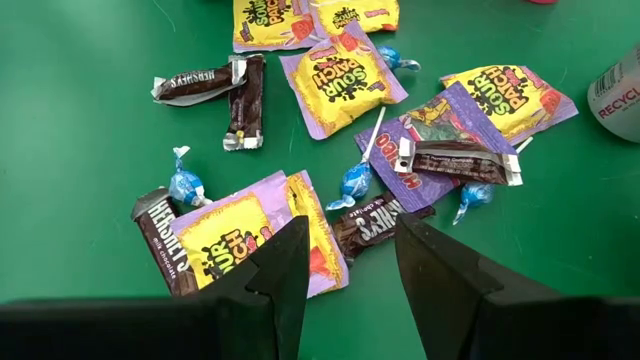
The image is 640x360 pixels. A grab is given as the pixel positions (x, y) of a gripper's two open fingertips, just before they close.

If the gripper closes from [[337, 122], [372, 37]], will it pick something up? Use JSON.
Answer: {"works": false, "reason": "finger_hits_object"}

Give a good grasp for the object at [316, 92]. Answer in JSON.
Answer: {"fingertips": [[295, 53], [361, 127]]}

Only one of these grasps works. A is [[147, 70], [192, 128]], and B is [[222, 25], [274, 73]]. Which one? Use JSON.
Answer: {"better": "A", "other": "slips"}

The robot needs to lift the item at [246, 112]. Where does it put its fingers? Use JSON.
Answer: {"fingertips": [[153, 112], [267, 105]]}

